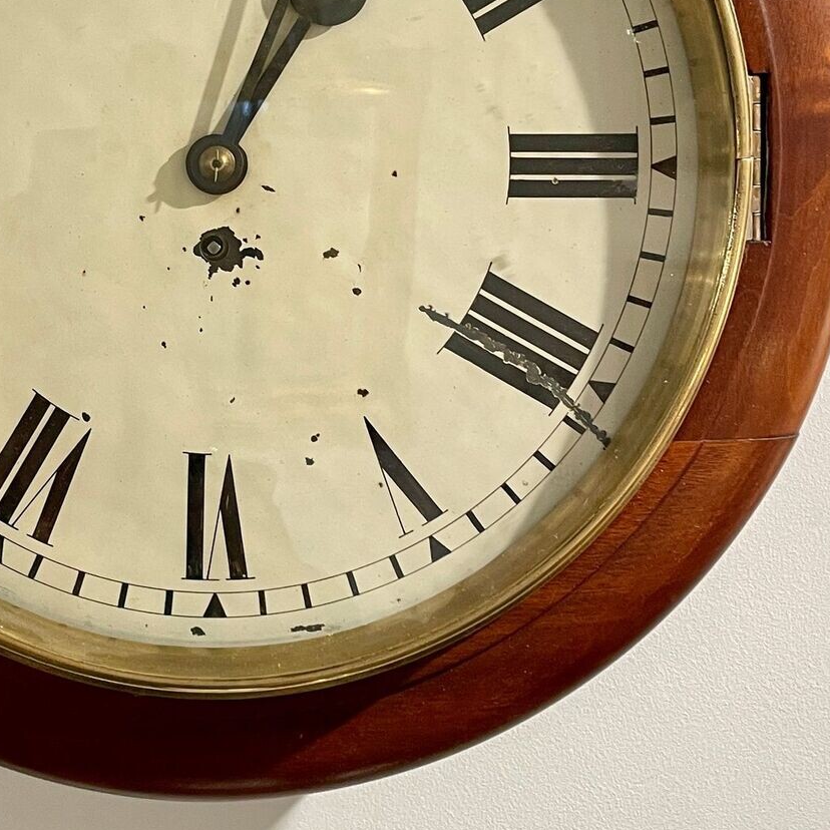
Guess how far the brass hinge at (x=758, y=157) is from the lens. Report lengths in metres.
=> 0.585 metres.
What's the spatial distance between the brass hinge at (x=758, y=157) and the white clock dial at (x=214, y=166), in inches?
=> 6.4 inches.
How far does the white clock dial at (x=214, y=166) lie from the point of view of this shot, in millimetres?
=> 577 millimetres.
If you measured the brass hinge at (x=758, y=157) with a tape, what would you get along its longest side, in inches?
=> 1.9 inches.
